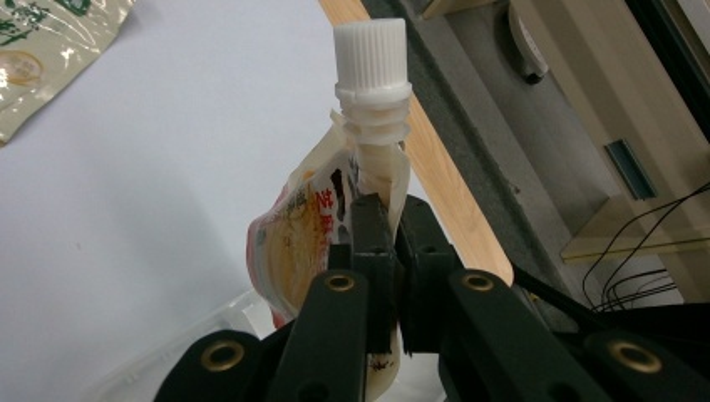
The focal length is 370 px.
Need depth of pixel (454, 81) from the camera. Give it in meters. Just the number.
1.49
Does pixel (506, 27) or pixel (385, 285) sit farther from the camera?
pixel (506, 27)
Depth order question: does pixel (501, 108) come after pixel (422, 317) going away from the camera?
Yes.
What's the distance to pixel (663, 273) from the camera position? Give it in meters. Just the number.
1.36
